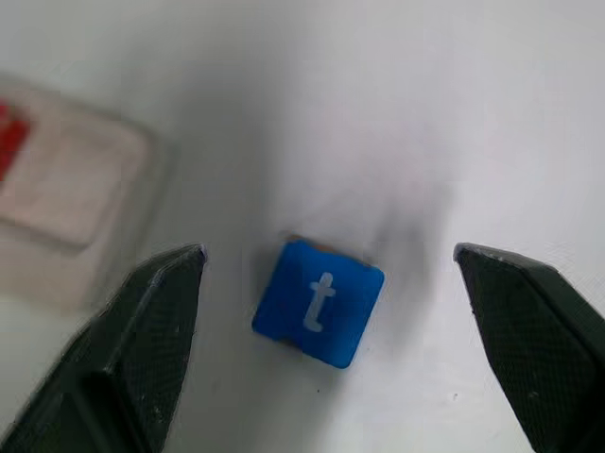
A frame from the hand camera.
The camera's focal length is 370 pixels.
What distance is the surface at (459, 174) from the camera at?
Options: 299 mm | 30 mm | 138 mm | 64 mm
138 mm
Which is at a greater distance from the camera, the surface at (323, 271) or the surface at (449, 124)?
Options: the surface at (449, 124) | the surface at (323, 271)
the surface at (449, 124)
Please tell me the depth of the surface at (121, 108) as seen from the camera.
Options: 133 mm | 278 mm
133 mm
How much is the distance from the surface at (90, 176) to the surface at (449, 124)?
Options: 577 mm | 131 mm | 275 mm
131 mm
